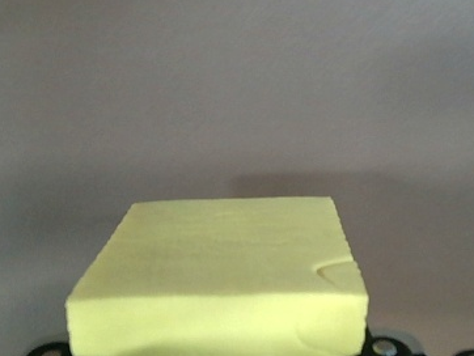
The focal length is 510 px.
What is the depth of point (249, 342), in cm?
10.5
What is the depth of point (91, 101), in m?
0.215
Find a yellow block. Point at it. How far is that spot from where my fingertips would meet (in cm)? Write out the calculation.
Where the fingertips would meet: at (231, 296), depth ≈ 16.4 cm
Yellow block: at (219, 309), depth ≈ 10.4 cm
Ahead = object depth − fingertip depth = 10.4 − 16.4 = -6.0 cm
Right of the fingertips ≈ 0.1 cm
Down from the fingertips ≈ -1.9 cm
Total distance = √(ahead² + right² + down²) = √((-6.0)² + 0.1² + (-1.9)²) = 6.3 cm
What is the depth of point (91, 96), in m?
0.214
